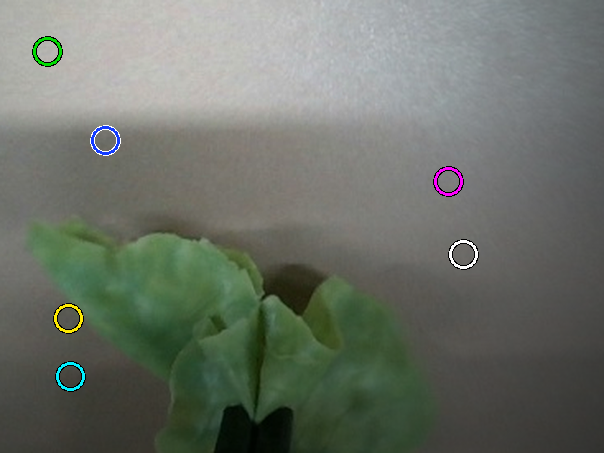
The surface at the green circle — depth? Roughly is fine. 17 centimeters
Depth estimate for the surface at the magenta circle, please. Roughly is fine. 18 centimeters
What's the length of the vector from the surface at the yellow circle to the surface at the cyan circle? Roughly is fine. 2 centimeters
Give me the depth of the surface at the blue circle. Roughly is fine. 18 centimeters
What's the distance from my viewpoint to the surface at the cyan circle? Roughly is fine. 19 centimeters
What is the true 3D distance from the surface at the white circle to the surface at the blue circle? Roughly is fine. 10 centimeters
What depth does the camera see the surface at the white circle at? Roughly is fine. 18 centimeters
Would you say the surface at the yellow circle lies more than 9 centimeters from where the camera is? yes
